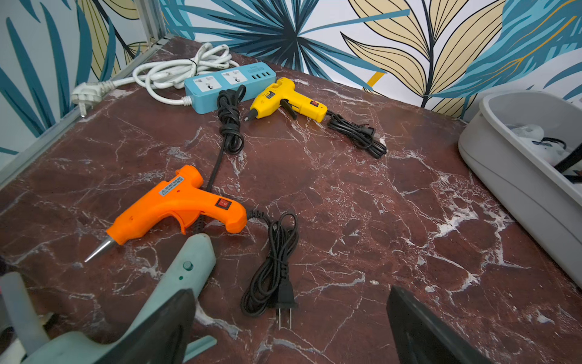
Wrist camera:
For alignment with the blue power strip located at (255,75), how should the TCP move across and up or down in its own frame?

In the gripper frame, pointing the fingers straight at the blue power strip located at (255,75) calls for a shift of 63 millimetres left and 81 millimetres up.

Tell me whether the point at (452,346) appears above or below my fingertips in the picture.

The point at (452,346) appears below the fingertips in the picture.

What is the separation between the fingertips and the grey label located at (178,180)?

Straight-line range from the fingertips to the grey label located at (178,180): 196 millimetres.

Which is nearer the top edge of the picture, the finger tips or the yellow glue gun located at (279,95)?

The yellow glue gun located at (279,95) is nearer the top of the picture than the finger tips.

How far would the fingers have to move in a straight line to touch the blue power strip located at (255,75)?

The straight-line distance between the gripper tips and the blue power strip is 365 millimetres.

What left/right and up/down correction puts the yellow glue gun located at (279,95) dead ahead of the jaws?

The lateral and vertical move bringing the gripper in line with the yellow glue gun located at (279,95) is 18 millimetres left and 52 millimetres up.

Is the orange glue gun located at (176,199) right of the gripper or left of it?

The orange glue gun located at (176,199) is positioned to the gripper's left.

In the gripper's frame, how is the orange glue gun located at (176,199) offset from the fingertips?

The fingertips will meet the orange glue gun located at (176,199) after a gripper-frame move of 122 millimetres left, 27 millimetres down and 125 millimetres forward.

